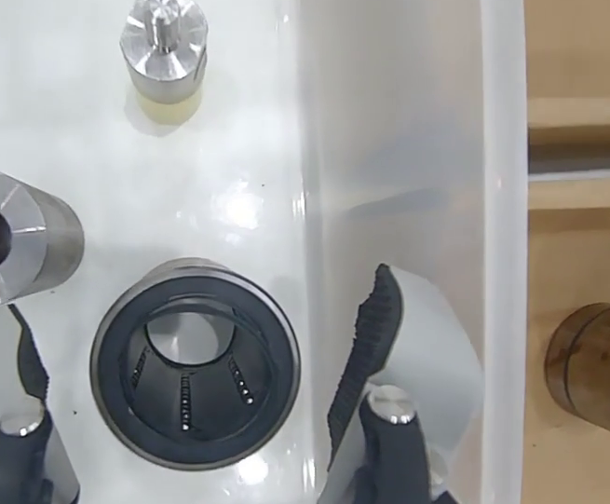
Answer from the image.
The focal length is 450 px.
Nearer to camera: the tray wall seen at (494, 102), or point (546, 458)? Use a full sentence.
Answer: Looking at the tray wall seen at (494, 102) and point (546, 458), what sits nearer the lens is the tray wall seen at (494, 102).
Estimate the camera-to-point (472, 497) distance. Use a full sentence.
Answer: Looking through the camera, point (472, 497) is about 9.4 cm away.
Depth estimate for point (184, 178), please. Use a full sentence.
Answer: The camera is separated from point (184, 178) by 16.9 cm.
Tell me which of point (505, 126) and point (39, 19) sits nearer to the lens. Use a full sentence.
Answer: Depth-wise, of point (505, 126) and point (39, 19), the nearer is point (505, 126).
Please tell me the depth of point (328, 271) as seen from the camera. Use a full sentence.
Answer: The camera sees point (328, 271) at a depth of 17.9 cm.
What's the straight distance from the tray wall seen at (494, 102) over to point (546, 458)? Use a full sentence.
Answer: The tray wall seen at (494, 102) and point (546, 458) are 18.6 cm apart.
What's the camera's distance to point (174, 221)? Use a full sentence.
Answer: The distance from the camera to point (174, 221) is 16.8 cm.
